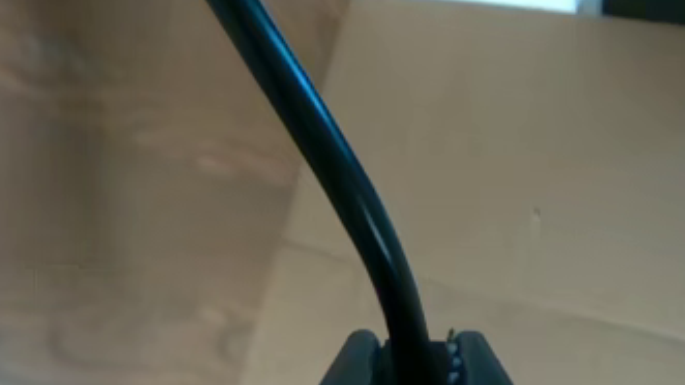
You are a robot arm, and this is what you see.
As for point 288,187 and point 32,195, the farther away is point 288,187.
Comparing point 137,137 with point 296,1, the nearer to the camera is point 137,137.
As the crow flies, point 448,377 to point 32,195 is 56 cm.
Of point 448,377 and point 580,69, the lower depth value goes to point 448,377.
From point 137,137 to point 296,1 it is 33 cm.
